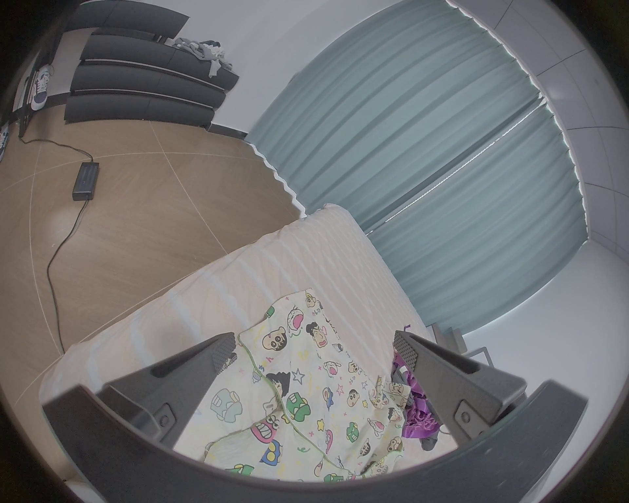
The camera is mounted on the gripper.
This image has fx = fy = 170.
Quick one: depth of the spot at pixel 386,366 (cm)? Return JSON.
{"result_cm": 47.4}
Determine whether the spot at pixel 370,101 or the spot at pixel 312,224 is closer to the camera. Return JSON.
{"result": "spot at pixel 312,224"}
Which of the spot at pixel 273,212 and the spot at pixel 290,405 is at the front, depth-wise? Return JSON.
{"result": "spot at pixel 290,405"}
